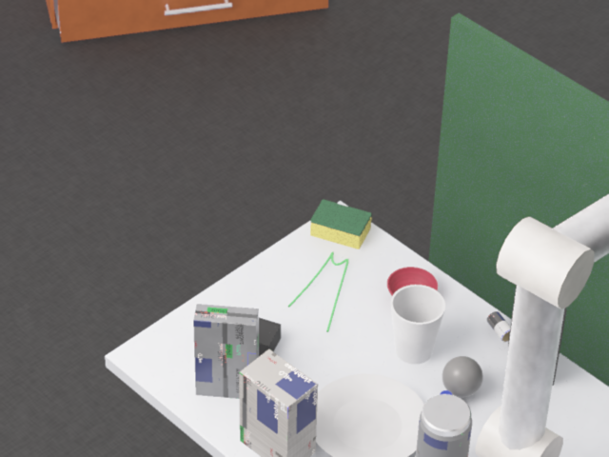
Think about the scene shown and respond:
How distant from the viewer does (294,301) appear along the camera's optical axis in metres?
3.112

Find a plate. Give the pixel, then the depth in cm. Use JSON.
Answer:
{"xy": [367, 417], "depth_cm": 292.6}

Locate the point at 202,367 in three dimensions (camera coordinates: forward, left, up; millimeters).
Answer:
(2909, 163, -220)

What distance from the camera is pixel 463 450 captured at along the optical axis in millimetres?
2758

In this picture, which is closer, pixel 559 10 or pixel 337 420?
pixel 337 420

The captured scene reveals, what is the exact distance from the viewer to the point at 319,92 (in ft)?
14.714

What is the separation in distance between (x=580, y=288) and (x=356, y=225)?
813 millimetres

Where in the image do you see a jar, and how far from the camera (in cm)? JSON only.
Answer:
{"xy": [444, 427], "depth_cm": 271.8}

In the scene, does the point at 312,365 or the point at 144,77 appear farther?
the point at 144,77

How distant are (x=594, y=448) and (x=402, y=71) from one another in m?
1.828

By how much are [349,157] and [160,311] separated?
0.661 m

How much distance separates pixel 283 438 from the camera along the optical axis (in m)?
2.787

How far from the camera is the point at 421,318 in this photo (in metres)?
3.032

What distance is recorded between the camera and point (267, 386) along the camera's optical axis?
2.759 meters

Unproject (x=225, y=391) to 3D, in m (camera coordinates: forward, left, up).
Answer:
(2.945, 0.128, -0.263)

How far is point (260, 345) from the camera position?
300.0 cm

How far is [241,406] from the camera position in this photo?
282.8 centimetres

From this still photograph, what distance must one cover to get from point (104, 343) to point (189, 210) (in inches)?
17.53
